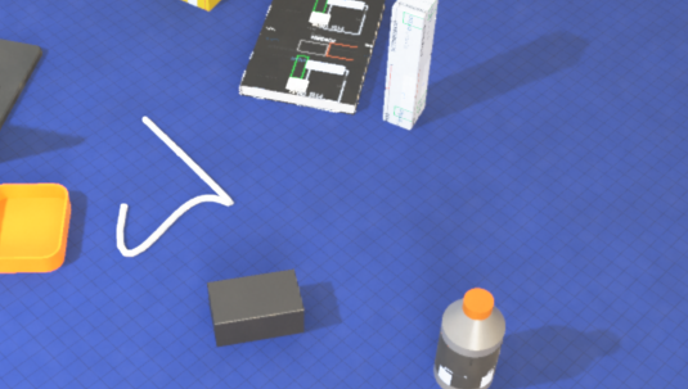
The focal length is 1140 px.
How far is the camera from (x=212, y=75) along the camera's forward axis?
4.938ft

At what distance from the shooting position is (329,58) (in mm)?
1509

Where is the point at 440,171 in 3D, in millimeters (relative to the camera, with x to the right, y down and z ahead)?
(119, -29, 1409)

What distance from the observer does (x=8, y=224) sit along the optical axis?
132.8 centimetres

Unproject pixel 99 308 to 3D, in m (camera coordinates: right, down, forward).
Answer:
(-0.266, 0.125, 1.259)

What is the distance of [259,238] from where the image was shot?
133.1 cm

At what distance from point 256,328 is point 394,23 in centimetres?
39.3

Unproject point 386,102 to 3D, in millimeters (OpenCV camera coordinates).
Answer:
(53, -116, 1437)

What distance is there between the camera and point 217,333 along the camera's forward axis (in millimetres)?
1210

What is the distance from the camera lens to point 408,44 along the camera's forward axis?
135.2 centimetres

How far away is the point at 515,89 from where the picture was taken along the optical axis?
151.0cm

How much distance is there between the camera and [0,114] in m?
1.428

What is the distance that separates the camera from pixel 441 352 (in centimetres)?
116.9
